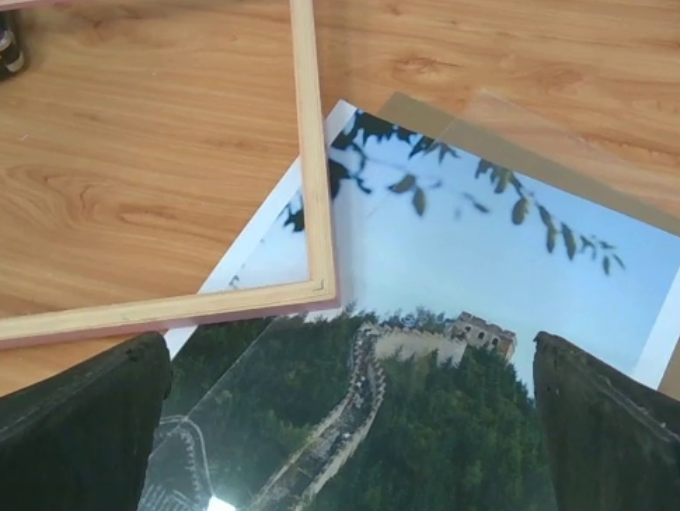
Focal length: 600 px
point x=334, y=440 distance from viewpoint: 37.0 centimetres.
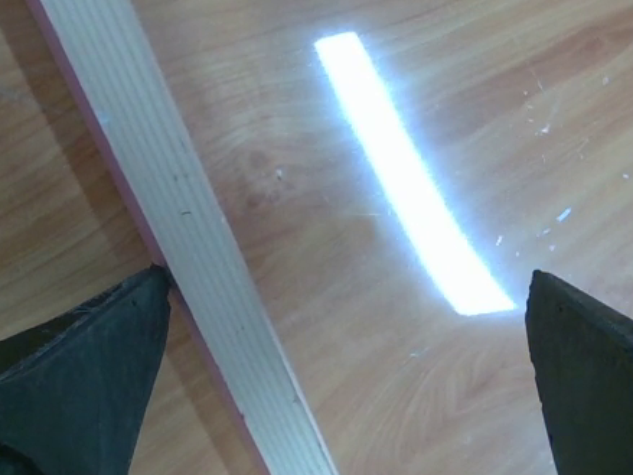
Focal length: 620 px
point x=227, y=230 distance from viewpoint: 15.9 centimetres.
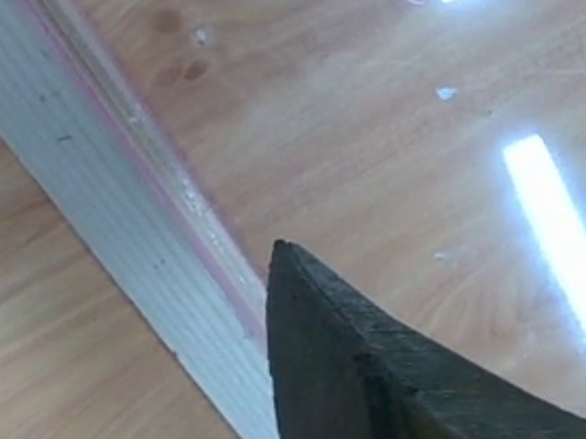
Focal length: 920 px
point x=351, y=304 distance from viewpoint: 11.7 centimetres.
